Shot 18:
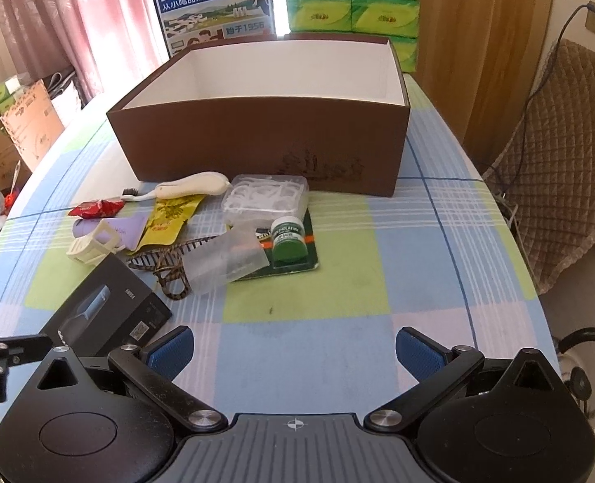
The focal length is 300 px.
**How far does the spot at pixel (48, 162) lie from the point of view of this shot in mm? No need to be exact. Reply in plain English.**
The z-distance from the camera to the spot at pixel (48, 162) is 477 millimetres.

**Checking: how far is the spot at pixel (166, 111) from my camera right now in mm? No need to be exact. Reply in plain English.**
The distance between the camera and the spot at pixel (166, 111) comes out to 287 millimetres.

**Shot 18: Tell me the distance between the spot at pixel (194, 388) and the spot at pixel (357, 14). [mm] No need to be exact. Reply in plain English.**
The Euclidean distance from the spot at pixel (194, 388) to the spot at pixel (357, 14) measures 646 millimetres.

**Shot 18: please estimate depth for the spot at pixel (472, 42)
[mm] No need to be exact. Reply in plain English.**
From the lens, the spot at pixel (472, 42) is about 566 millimetres away.

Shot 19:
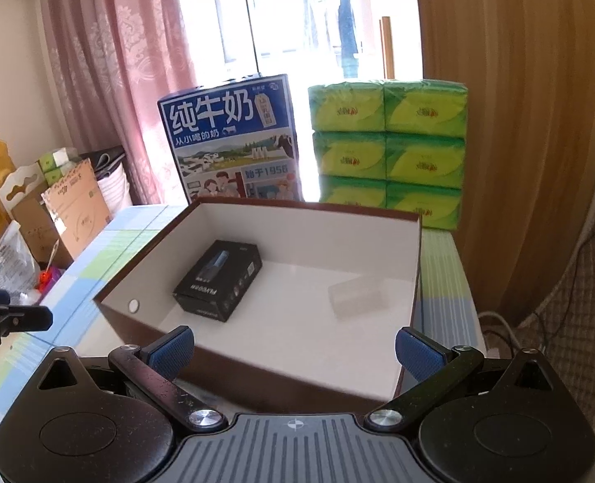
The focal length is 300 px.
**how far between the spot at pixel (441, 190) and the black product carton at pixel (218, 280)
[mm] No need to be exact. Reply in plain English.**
The direct distance between the spot at pixel (441, 190) and the black product carton at pixel (218, 280) works out to 377 millimetres.

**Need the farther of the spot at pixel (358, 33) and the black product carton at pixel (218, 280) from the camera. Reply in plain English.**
Of the spot at pixel (358, 33) and the black product carton at pixel (218, 280), the one with the larger depth is the spot at pixel (358, 33).

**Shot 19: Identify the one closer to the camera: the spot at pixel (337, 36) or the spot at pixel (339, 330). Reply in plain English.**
Comparing the spot at pixel (337, 36) with the spot at pixel (339, 330), the nearer to the camera is the spot at pixel (339, 330).

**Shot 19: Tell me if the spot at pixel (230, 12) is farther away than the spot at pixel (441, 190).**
yes

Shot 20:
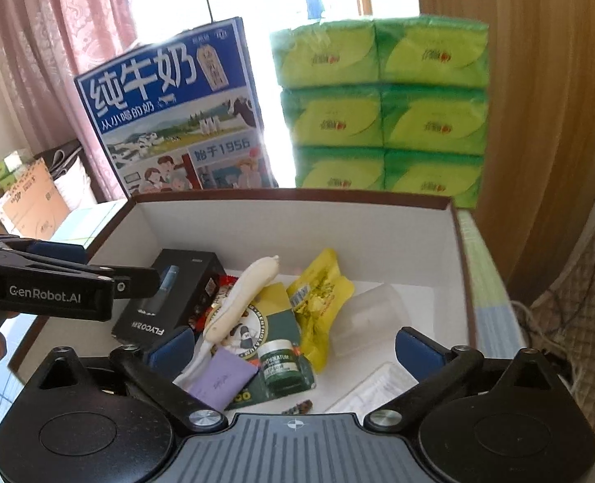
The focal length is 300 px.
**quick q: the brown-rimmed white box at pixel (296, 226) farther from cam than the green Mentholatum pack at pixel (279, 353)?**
yes

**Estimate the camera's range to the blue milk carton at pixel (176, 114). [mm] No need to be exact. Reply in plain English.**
The scene depth at the blue milk carton at pixel (176, 114) is 343 millimetres.

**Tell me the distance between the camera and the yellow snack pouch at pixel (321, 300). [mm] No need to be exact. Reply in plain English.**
The distance from the camera to the yellow snack pouch at pixel (321, 300) is 257 millimetres.

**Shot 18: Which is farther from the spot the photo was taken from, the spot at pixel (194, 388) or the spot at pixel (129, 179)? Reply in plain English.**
Of the spot at pixel (194, 388) and the spot at pixel (129, 179), the one with the larger depth is the spot at pixel (129, 179).

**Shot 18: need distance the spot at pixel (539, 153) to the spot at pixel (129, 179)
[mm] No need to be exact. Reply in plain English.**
From the spot at pixel (539, 153) to the spot at pixel (129, 179) it is 909 millimetres.

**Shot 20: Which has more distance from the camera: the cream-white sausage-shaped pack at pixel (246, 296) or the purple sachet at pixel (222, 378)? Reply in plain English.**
Of the pair the purple sachet at pixel (222, 378) and the cream-white sausage-shaped pack at pixel (246, 296), the one farther out is the cream-white sausage-shaped pack.

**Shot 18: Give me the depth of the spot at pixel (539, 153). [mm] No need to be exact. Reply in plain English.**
The distance between the camera and the spot at pixel (539, 153) comes out to 595 millimetres.

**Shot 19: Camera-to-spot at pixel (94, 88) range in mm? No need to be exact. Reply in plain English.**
The spot at pixel (94, 88) sits 1333 millimetres from the camera.

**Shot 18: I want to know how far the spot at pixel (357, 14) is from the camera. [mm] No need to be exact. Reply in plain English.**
The camera is separated from the spot at pixel (357, 14) by 470 millimetres.

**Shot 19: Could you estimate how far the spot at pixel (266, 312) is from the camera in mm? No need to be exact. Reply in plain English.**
In camera coordinates, the spot at pixel (266, 312) has a depth of 415 millimetres.

